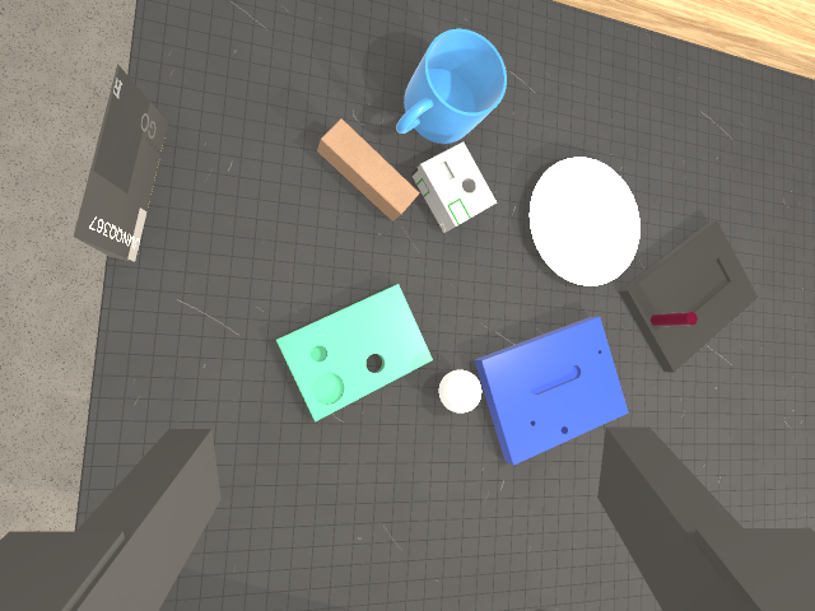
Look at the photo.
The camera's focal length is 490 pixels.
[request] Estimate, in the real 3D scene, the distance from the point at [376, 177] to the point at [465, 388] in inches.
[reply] 9
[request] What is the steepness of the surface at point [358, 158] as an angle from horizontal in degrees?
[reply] 0
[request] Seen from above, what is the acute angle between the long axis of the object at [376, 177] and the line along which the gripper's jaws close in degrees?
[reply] 40
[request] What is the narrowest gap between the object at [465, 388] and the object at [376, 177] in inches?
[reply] 6
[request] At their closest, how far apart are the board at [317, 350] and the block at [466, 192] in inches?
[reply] 3
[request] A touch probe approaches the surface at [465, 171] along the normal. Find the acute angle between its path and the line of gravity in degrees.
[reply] 1
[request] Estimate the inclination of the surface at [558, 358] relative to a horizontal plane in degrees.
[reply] 0
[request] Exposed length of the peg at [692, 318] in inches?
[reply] 2
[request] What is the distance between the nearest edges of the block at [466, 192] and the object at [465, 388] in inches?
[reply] 6
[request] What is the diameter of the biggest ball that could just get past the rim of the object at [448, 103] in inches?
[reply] 3
